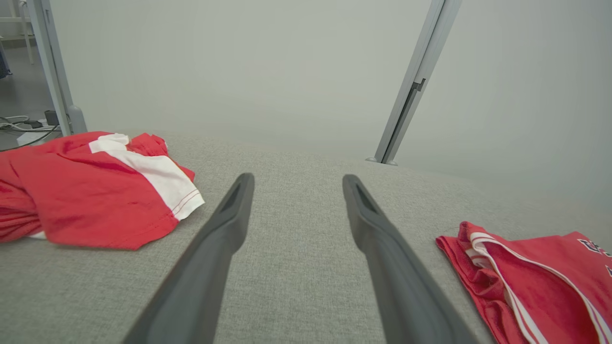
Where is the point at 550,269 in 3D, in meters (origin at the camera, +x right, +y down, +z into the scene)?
(0.230, 0.098, 0.207)

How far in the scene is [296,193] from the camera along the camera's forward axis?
12.09 inches

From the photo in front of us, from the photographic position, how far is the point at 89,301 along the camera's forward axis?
0.531ft

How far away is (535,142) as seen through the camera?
27.93 inches

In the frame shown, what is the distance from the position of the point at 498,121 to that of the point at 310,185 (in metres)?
0.691

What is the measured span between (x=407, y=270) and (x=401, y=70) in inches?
26.55

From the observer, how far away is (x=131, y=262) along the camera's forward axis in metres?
0.192

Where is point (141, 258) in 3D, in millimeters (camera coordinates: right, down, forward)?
(-142, 80, 197)

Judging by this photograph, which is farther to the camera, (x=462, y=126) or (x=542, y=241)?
(x=462, y=126)

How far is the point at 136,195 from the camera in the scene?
22.8cm

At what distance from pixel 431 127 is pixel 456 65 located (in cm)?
18.0

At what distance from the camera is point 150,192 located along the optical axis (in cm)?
23.3

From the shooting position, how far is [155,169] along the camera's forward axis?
242 millimetres

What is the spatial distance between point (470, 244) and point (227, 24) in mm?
673

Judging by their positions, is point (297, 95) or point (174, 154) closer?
point (174, 154)

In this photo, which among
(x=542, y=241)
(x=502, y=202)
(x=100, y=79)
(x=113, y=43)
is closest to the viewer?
(x=542, y=241)

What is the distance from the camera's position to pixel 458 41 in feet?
1.908

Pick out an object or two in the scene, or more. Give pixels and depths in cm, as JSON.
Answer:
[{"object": "folded garment", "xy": [530, 282], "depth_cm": 20.7}]
